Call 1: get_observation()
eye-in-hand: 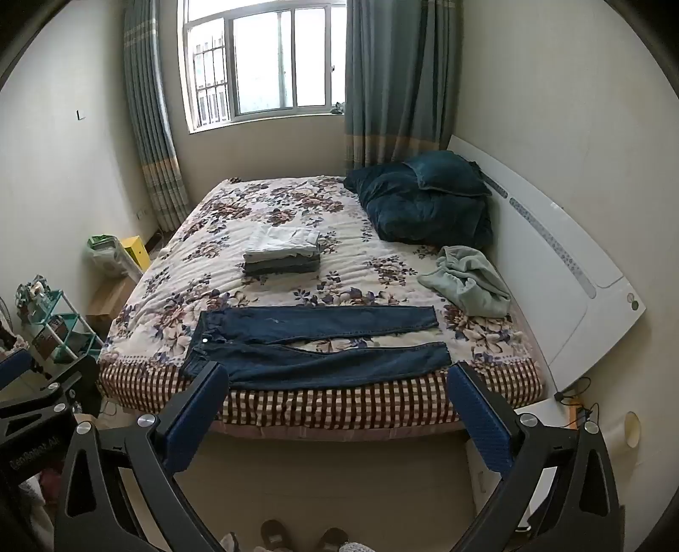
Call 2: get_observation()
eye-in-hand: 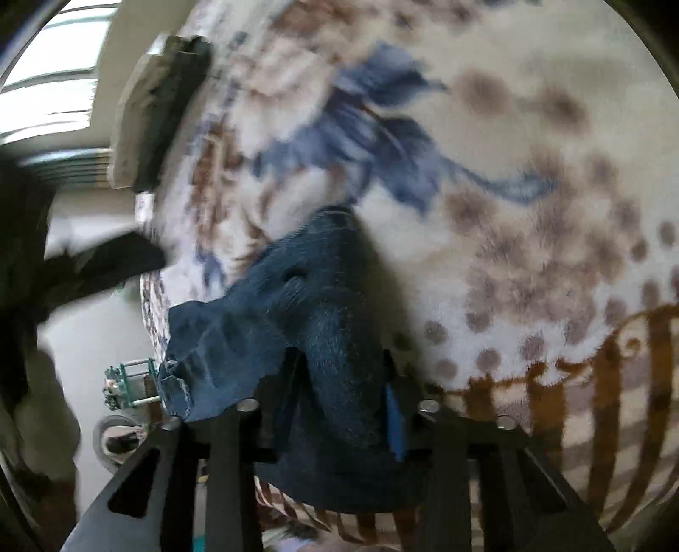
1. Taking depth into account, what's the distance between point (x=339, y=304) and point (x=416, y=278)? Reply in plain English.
Straight line: 3.8 cm.
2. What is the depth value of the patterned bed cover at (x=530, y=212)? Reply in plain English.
8.3 cm from the camera.
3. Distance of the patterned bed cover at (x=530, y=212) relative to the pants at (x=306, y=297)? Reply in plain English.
That's roughly 11.0 cm.
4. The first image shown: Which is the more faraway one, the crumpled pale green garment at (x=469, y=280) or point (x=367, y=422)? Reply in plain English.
The crumpled pale green garment at (x=469, y=280) is further.
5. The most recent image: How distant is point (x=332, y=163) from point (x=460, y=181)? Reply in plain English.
Roughly 7.7 cm in a straight line.
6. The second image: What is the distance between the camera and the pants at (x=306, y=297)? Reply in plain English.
Looks like 12.7 cm.
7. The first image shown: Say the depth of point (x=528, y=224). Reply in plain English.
Close to 104.3 cm.
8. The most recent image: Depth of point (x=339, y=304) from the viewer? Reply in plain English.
11.6 cm from the camera.
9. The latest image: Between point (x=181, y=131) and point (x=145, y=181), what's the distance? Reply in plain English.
Roughly 20.2 cm in a straight line.
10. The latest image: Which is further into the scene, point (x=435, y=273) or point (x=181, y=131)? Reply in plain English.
point (x=181, y=131)
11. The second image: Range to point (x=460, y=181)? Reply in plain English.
Roughly 10.1 cm from the viewpoint.
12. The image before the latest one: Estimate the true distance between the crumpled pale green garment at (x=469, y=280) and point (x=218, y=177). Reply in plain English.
Around 246.8 cm.
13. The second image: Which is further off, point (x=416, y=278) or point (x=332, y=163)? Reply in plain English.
It's point (x=332, y=163).
